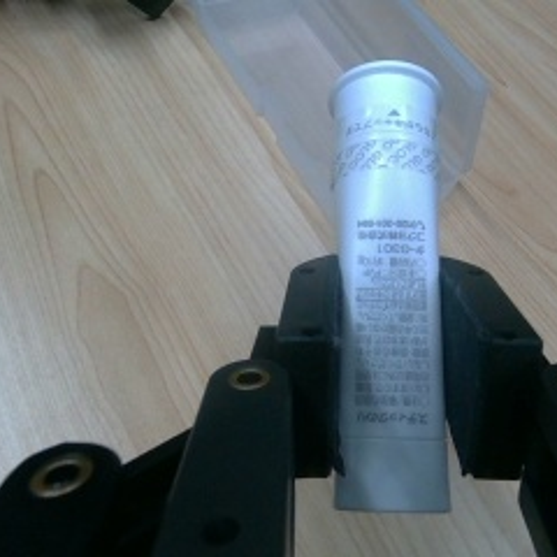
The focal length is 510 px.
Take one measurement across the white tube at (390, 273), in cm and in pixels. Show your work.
Real size: about 9.4 cm
Opposite edges: (389, 61), (392, 511)
Apparent size = sqrt((392 - 389)^2 + (511 - 61)^2) = 450 px
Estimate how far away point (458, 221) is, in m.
0.273
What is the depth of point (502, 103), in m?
0.328
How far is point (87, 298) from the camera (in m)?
0.216
